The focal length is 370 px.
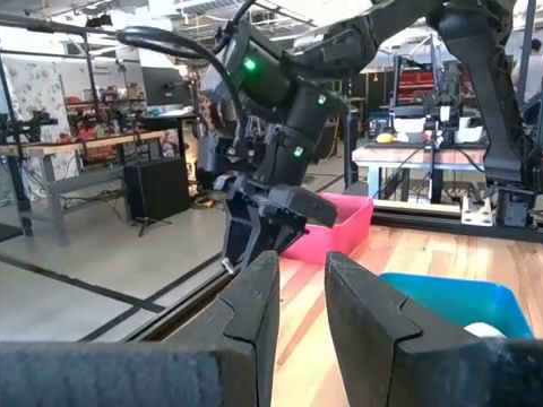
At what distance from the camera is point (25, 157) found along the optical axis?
10.520ft

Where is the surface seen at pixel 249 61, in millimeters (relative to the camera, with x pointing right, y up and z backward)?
(-20, 128, -330)

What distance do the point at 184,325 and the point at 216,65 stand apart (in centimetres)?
29.3

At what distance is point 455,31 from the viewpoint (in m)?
0.494

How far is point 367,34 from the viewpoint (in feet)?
1.234

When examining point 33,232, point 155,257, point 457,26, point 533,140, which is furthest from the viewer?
point 33,232

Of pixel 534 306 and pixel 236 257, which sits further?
pixel 534 306

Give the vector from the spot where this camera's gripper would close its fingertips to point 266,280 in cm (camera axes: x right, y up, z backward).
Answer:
(-1.1, 0.2, 2.6)

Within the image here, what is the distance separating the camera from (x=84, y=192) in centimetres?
398.7

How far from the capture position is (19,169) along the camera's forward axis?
3420mm

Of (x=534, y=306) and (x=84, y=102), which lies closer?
(x=534, y=306)

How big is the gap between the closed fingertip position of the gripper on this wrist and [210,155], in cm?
24.5

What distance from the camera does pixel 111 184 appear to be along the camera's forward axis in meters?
4.150

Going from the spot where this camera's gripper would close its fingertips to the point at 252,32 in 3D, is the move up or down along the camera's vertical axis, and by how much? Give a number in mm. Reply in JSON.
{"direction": "up", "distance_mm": 178}

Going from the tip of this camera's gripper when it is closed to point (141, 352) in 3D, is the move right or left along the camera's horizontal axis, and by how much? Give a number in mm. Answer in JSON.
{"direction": "left", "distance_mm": 22}

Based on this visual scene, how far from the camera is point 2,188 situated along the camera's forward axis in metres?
4.039

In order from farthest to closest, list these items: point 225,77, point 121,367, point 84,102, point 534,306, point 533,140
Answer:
point 84,102, point 533,140, point 534,306, point 225,77, point 121,367

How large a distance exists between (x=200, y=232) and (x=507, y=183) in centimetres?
301.2

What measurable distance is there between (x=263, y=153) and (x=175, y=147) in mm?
4376

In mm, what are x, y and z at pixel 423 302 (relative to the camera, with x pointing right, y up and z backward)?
(160, -104, -384)

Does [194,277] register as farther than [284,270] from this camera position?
Yes

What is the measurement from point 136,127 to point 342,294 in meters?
4.163

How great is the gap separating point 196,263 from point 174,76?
2686mm

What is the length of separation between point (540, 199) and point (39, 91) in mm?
4638

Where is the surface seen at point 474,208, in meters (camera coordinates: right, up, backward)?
(0.404, -0.010, -0.725)

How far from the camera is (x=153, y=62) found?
4.174m

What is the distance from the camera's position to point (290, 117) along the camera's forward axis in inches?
14.22
